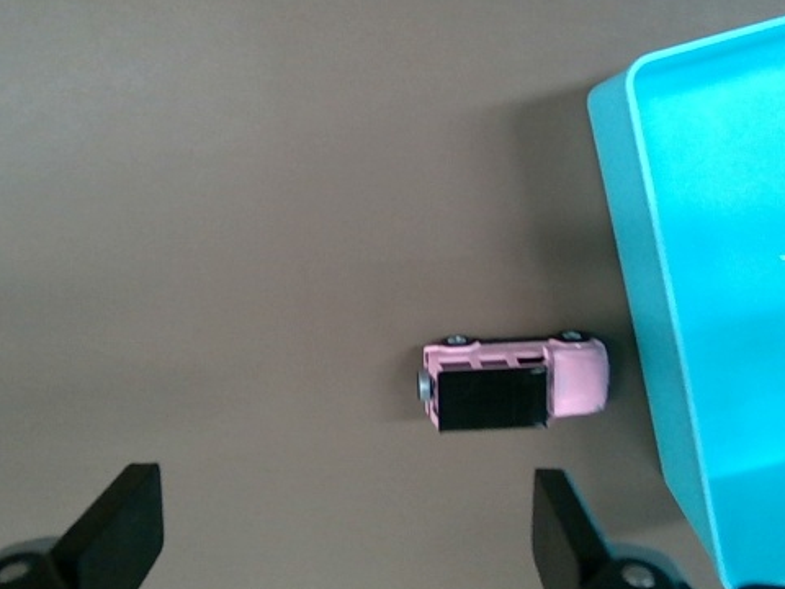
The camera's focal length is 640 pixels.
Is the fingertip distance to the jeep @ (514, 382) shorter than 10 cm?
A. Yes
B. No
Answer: B.
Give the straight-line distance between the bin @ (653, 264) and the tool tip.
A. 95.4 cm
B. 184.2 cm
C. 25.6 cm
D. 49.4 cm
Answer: C.
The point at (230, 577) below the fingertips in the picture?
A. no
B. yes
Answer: B.
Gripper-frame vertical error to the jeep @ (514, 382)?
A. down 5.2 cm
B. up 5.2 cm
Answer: A.
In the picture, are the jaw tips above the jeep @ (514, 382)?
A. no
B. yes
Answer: A.
